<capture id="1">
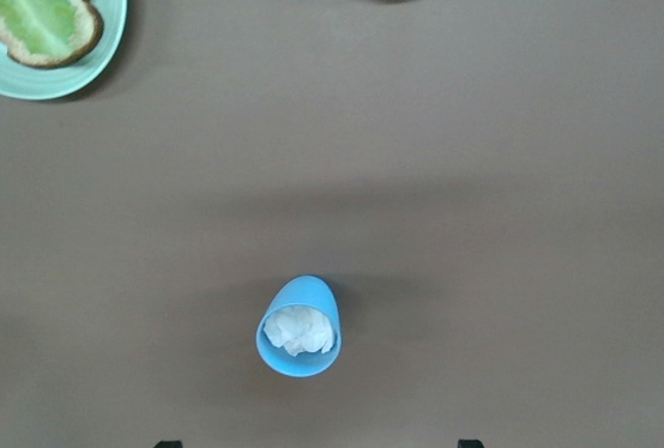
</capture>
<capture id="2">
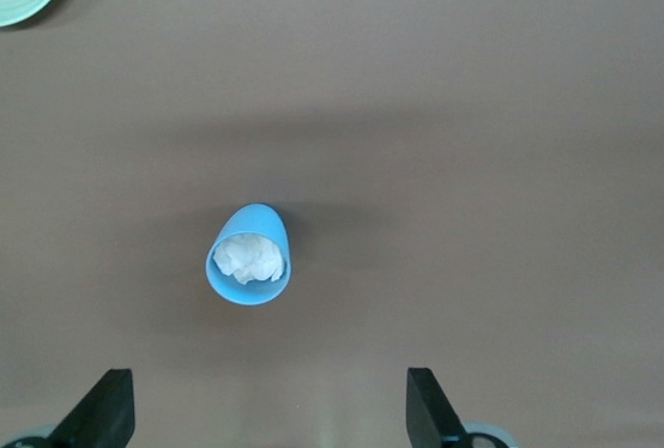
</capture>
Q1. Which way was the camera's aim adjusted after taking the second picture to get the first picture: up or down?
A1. Up

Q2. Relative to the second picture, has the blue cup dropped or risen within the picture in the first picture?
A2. Dropped

